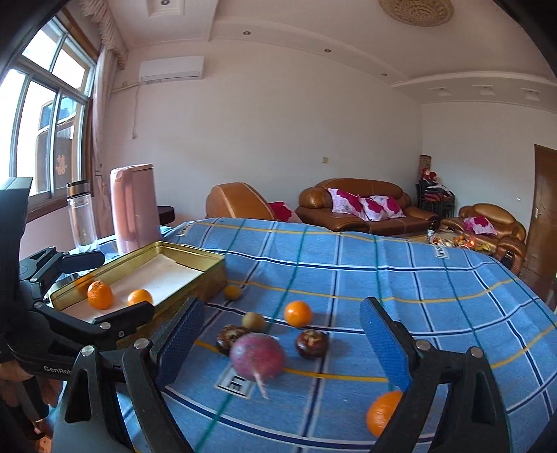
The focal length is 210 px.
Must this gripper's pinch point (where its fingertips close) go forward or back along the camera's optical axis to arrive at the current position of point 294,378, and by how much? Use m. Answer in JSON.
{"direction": "forward", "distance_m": 0.057}

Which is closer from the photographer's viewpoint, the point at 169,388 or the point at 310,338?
the point at 169,388

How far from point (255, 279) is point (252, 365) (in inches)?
8.60

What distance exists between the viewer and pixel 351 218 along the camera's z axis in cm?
226.0

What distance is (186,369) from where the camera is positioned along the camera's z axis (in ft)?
0.606

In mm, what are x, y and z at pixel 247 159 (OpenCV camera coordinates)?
(-414, -984, 2479)

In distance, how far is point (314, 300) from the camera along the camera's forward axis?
0.324m

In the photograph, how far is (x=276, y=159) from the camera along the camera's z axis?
2.612 metres

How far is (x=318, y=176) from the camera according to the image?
288.2 centimetres

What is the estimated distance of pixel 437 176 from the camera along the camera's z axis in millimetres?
3273

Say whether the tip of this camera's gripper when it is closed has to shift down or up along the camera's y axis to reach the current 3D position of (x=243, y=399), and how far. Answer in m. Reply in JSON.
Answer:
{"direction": "down", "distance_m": 0.114}

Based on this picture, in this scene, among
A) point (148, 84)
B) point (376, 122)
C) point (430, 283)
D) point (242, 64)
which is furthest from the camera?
point (376, 122)

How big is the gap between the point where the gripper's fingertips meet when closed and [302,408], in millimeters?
121

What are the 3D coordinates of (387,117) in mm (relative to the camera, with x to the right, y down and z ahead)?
(1883, -2161, 3002)

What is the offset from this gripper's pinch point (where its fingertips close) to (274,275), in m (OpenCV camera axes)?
(-0.013, 0.030, 0.264)

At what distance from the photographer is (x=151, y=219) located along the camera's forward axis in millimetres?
478

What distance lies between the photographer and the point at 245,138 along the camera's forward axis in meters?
2.386

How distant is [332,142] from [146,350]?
3.198 m

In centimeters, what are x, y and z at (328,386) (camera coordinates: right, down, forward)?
(4.7, 14.6, 17.4)

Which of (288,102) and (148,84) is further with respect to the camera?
(288,102)

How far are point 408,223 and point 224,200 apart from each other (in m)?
2.340

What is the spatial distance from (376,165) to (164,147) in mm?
3159

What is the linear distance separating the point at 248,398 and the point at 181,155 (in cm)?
257.7

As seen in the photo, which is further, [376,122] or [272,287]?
[376,122]

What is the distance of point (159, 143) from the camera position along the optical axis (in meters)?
2.028

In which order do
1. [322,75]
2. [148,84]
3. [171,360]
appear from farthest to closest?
[322,75] → [148,84] → [171,360]

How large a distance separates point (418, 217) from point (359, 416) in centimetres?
333.4
